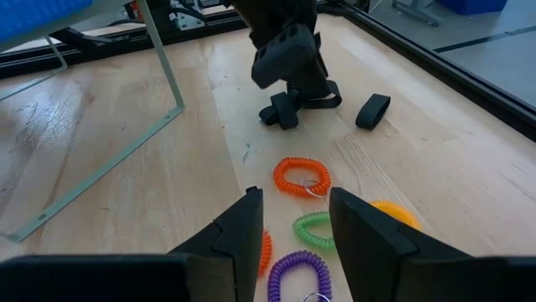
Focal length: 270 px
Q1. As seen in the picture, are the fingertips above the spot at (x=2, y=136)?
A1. no

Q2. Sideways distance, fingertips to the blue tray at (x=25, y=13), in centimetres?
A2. left by 18.1 cm

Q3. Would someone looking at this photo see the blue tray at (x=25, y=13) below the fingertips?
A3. no

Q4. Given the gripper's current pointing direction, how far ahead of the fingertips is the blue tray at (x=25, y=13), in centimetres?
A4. 11.2 cm

